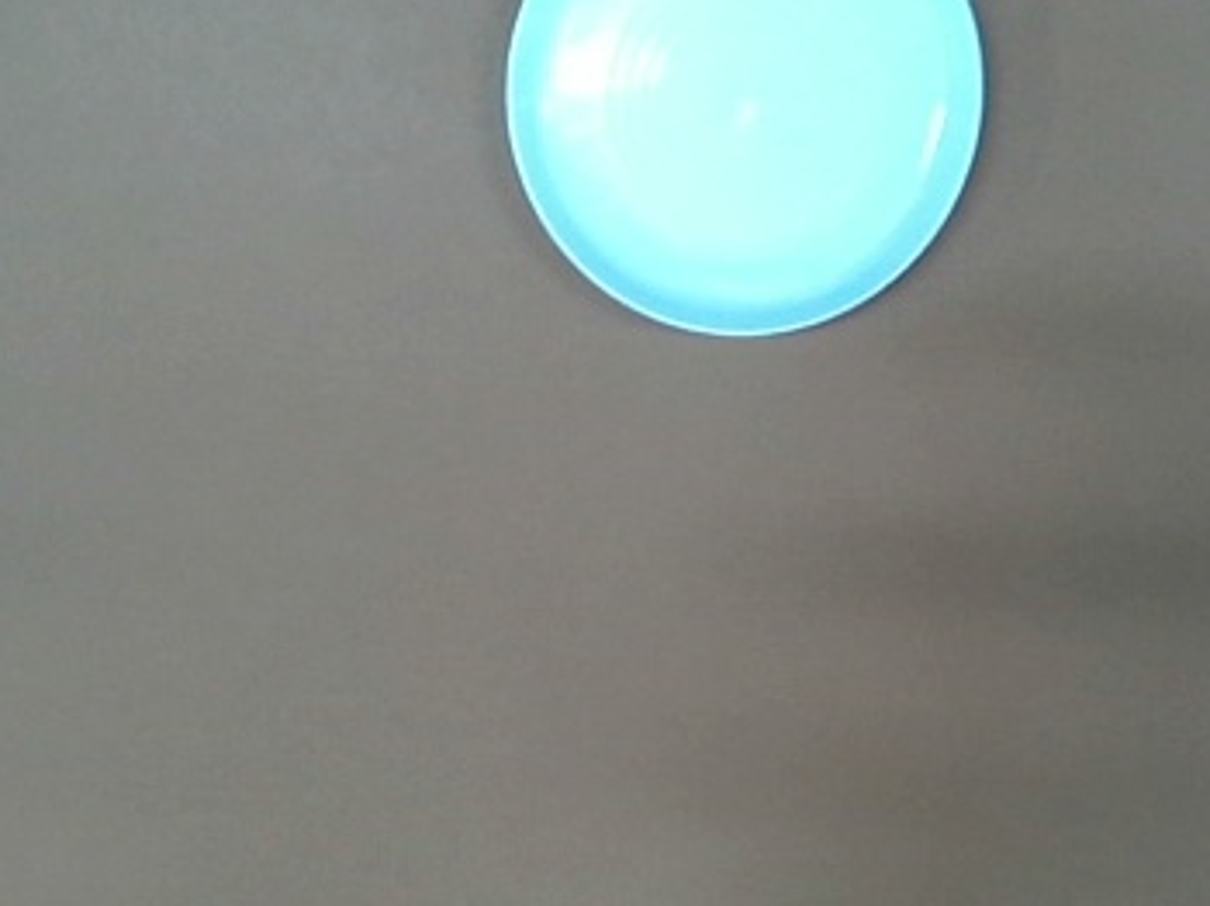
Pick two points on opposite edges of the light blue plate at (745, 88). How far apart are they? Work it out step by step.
Physical size ≈ 18.8 cm
Edge pixels: (506, 89), (983, 89)
Size in pixels = 983 − 506 = 477 px
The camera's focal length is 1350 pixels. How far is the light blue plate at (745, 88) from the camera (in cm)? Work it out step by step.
Distance from the camera = focal length × physical size ÷ size in pixels = 1350 × 18.8 ÷ 477 = 53.2 cm
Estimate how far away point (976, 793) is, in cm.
60.5
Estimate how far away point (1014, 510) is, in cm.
57.5
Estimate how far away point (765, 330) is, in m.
0.544
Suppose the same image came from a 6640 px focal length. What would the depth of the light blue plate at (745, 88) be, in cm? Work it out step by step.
Distance from the camera = focal length × physical size ÷ size in pixels = 6640 × 18.8 ÷ 477 = 261.7 cm
